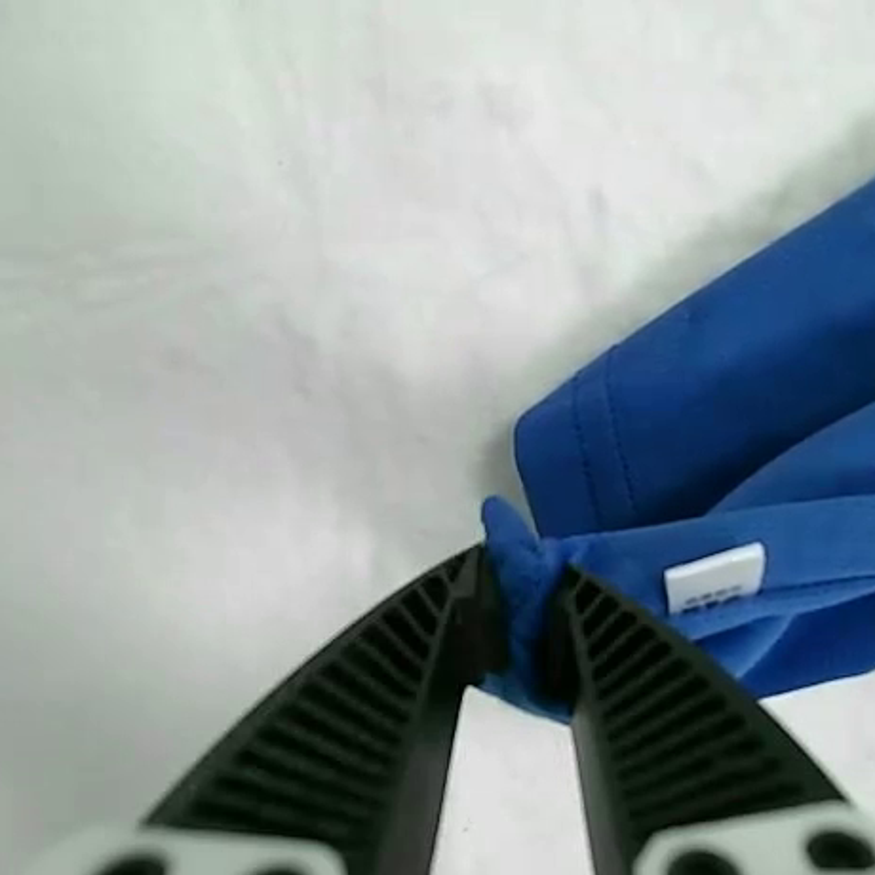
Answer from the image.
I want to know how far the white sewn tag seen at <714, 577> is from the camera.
About 14.1 centimetres.
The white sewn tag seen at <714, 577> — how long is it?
About 1.7 centimetres.
